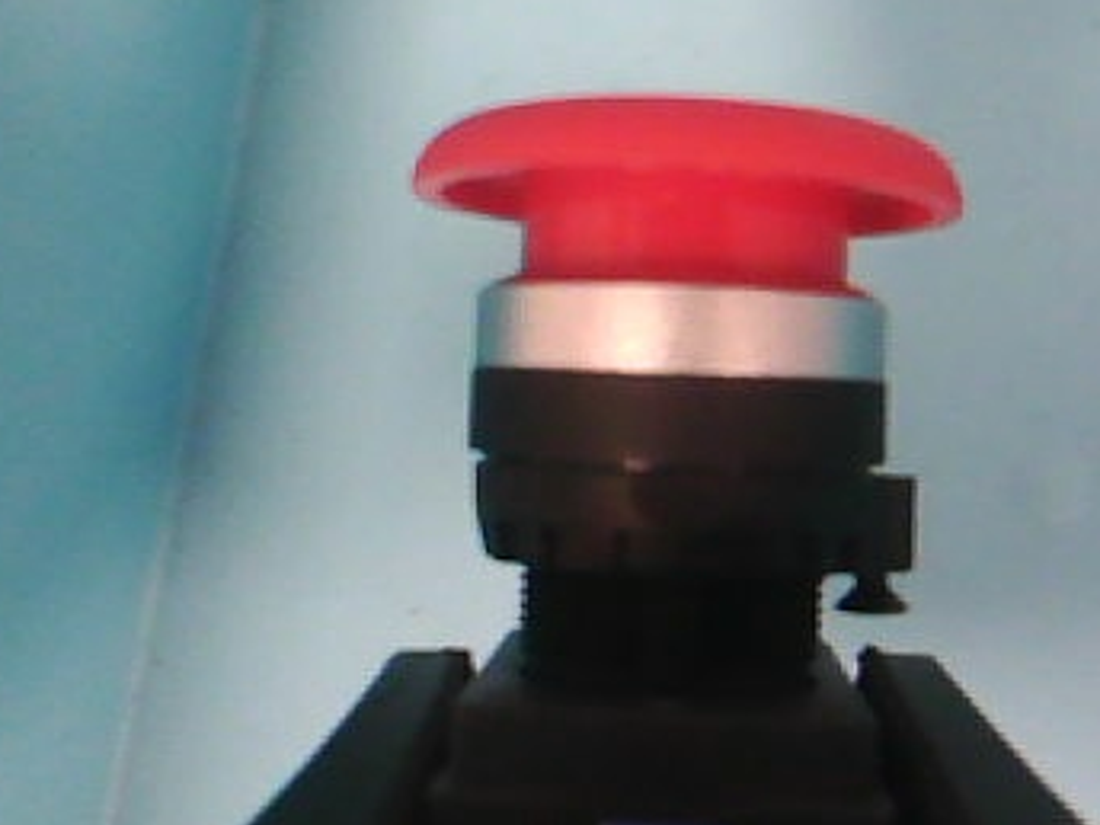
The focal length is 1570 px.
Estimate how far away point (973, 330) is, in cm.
20.9
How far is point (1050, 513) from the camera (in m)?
0.206
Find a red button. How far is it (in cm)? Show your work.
Position in the image: (628, 187)
Edge pixels: (416, 178), (959, 202)
Apparent size = √((959 − 416)² + (202 − 178)²) = 544 px
Actual size ≈ 4.1 cm
Depth = focal length × actual size ÷ apparent size = 1570 × 4.1 ÷ 544 = 11.8 cm
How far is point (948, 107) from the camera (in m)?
0.211
